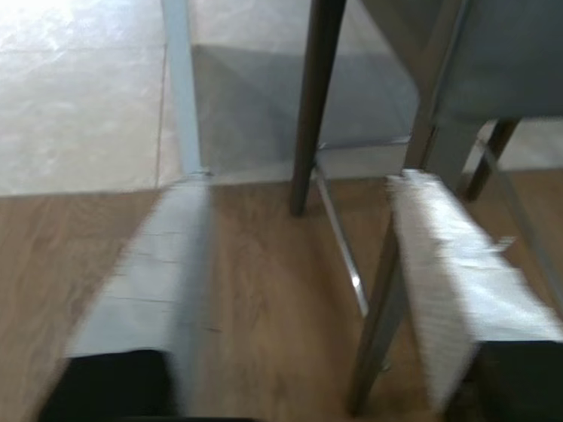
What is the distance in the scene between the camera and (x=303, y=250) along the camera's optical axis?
94.1 centimetres

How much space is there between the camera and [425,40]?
1.219 ft

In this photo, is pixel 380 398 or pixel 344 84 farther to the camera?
pixel 344 84

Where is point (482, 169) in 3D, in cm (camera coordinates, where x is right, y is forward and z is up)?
(40.4, 100.2, 8.3)

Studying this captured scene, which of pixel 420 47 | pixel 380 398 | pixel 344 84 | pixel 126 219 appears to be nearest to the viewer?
pixel 420 47

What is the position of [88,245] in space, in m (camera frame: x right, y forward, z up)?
(-0.368, 0.912, -0.065)

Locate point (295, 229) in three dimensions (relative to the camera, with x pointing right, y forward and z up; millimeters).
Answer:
(27, 974, -36)

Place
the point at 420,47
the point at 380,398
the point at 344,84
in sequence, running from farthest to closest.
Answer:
the point at 344,84 > the point at 380,398 > the point at 420,47

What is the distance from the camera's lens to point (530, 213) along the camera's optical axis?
1046 millimetres

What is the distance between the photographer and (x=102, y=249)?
908mm

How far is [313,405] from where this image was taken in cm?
74.7

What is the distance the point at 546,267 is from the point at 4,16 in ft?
5.326

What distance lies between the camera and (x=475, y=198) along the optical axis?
1061 mm

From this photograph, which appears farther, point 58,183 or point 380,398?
point 58,183

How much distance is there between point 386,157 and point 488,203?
0.794 feet

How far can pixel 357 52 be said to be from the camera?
1.432m

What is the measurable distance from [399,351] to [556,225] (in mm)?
472

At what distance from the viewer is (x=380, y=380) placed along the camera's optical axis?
0.783 meters

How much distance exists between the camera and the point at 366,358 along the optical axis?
2.059ft

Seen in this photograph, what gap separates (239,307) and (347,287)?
20.1cm

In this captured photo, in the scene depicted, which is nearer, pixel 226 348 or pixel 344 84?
pixel 226 348

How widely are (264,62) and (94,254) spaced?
753mm

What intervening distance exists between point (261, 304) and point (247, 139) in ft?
1.464
